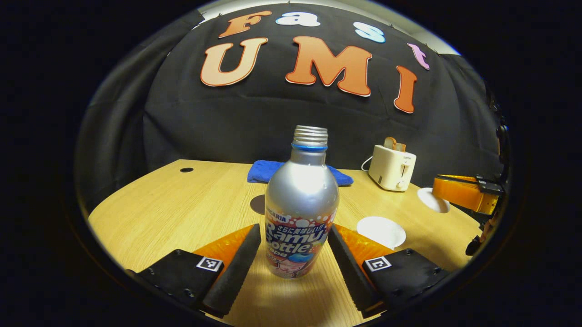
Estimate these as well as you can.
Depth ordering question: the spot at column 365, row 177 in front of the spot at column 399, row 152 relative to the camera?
no
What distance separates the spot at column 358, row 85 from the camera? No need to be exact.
0.45 metres
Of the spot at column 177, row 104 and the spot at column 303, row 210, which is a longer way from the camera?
the spot at column 177, row 104
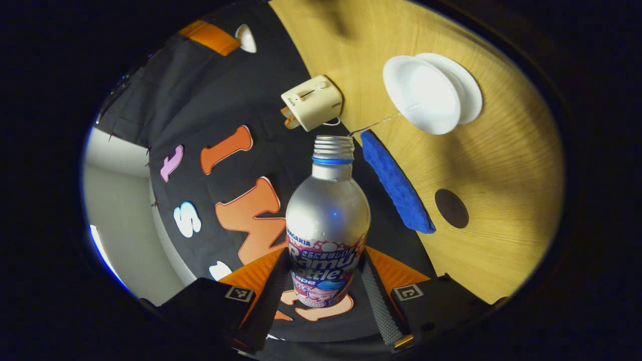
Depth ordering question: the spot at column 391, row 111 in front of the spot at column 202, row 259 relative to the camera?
yes
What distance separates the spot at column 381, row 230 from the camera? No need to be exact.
0.47 metres
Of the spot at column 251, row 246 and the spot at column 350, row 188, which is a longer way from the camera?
the spot at column 251, row 246
